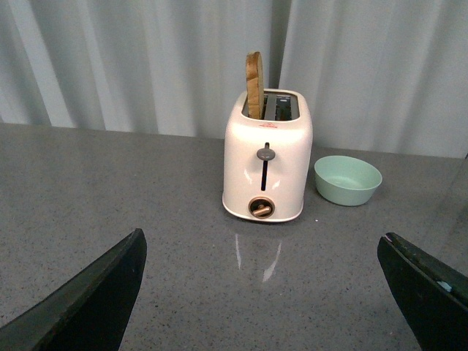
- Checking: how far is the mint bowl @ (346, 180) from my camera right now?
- Roughly 0.591 m.
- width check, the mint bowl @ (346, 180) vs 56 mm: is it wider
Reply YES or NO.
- YES.
